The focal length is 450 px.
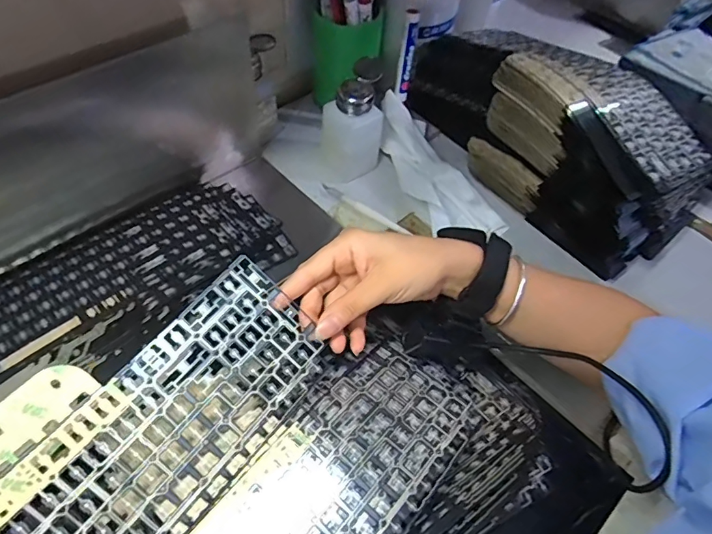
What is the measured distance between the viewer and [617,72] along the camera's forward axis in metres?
0.527

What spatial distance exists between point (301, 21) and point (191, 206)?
0.925 feet

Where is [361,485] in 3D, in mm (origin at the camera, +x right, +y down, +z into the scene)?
(3, 147, 293)

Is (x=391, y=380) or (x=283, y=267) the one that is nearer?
(x=391, y=380)

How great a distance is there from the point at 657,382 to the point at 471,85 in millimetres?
389

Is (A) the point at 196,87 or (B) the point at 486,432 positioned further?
(A) the point at 196,87

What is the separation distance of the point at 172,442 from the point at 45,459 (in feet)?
0.232

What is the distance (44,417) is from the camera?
0.846ft

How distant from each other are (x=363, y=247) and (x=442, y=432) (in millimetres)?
150

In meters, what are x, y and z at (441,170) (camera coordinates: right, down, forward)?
(0.104, -0.116, 0.575)

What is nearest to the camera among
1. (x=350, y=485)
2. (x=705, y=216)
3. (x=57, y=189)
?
(x=350, y=485)

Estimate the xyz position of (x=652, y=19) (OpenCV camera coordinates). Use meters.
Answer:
(0.532, -0.441, 0.884)

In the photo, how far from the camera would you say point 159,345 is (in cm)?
29.9

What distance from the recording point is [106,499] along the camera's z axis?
0.851ft

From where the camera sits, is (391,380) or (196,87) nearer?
(391,380)

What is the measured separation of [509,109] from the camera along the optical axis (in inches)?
19.41

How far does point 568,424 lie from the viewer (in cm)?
40.6

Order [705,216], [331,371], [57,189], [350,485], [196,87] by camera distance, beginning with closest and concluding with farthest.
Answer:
1. [350,485]
2. [331,371]
3. [57,189]
4. [196,87]
5. [705,216]

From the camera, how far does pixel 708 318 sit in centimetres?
53.1

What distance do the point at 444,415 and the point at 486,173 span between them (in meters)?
0.325

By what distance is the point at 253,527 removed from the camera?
27.2 centimetres

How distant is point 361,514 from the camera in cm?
28.2

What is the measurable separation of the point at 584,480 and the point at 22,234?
0.564 m
